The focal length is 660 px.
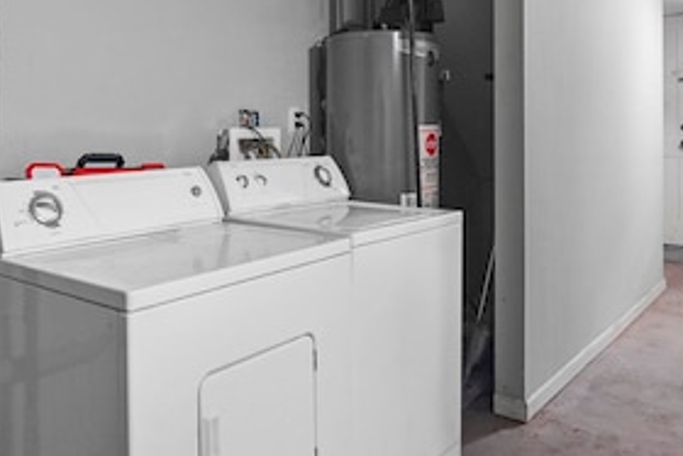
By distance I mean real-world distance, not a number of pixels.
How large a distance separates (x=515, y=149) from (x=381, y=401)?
1.29 m

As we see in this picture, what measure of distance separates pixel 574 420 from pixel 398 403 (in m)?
1.15

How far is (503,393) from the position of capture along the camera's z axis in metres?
3.14

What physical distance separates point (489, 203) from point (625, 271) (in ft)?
5.01

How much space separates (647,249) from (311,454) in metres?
3.74

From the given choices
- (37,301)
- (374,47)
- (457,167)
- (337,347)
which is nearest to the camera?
(37,301)

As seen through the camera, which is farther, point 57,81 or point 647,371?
point 647,371

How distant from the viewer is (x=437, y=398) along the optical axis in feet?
8.37

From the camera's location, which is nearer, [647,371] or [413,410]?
[413,410]

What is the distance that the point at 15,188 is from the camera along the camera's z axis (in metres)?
1.69

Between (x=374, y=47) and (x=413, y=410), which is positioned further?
(x=374, y=47)

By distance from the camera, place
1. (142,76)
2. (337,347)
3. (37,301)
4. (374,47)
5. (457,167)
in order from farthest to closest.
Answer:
(457,167)
(374,47)
(142,76)
(337,347)
(37,301)

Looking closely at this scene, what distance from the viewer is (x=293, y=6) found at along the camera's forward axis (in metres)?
3.04

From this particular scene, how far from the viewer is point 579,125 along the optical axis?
348 cm

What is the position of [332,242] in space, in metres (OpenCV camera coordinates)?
(-0.03, 0.03, 1.90)

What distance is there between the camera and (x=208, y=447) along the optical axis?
159 centimetres

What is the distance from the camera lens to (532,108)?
294 cm

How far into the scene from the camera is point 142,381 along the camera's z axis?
4.64ft

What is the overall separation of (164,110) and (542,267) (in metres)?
1.82

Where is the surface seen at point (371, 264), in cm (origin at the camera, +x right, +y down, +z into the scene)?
(9, 10, 212)

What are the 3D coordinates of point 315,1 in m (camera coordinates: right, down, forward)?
(-0.13, -1.14, 3.17)

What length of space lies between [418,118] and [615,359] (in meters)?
1.88

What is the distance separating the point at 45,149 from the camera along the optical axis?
210cm
